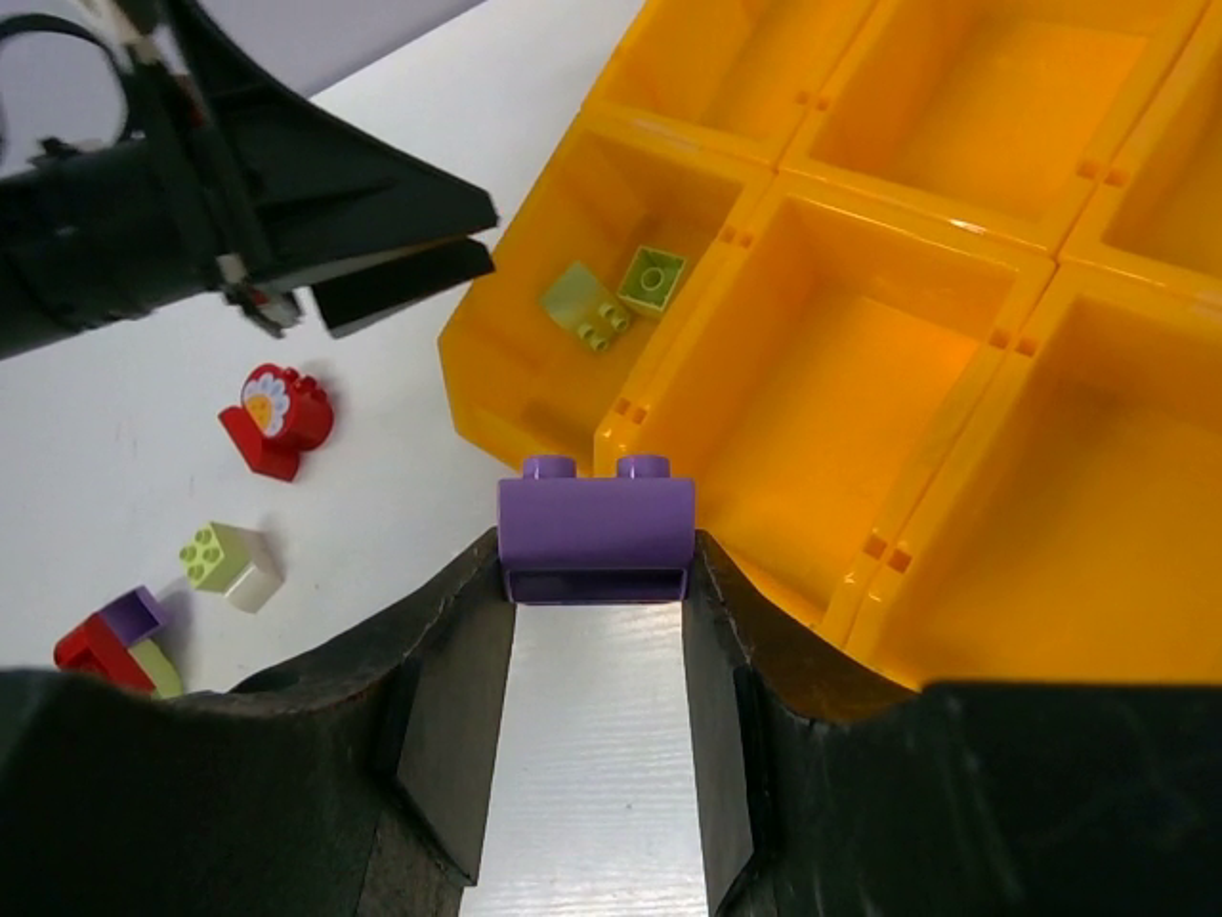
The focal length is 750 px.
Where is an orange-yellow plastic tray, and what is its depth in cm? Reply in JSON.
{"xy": [974, 362], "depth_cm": 26.9}
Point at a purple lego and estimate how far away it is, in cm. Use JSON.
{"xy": [583, 539], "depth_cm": 12.2}
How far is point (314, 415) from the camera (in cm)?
49.2
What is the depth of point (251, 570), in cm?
47.6
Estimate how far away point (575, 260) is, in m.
0.413
